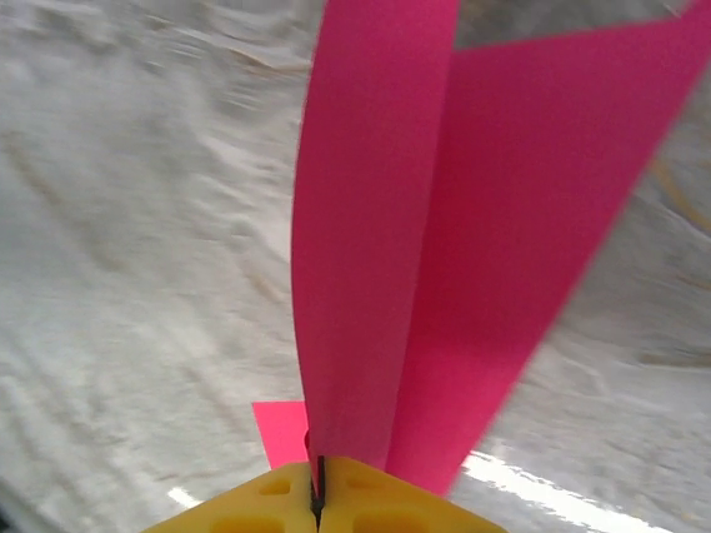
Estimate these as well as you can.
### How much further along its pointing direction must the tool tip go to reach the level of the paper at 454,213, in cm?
Approximately 7.2 centimetres

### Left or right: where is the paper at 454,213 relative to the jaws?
Right

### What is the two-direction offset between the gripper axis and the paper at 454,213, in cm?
Right 4.1 centimetres; up 3.4 centimetres

